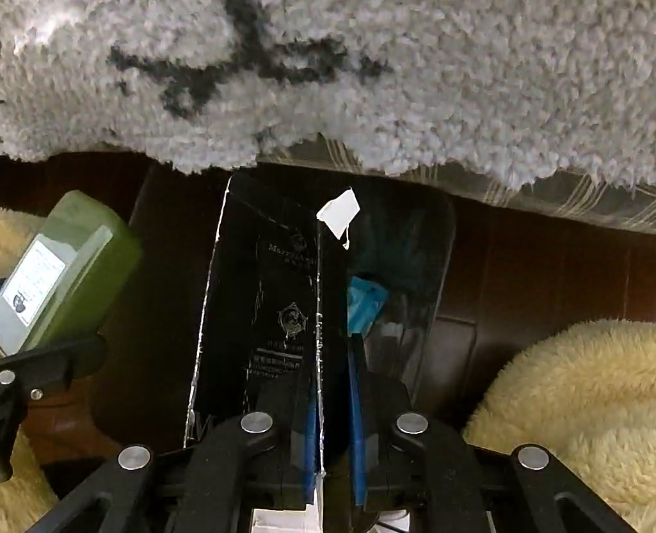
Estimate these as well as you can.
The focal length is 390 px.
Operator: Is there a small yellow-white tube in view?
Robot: no
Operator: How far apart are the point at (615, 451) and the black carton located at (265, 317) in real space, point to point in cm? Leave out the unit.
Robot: 16
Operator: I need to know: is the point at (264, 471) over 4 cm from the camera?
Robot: yes
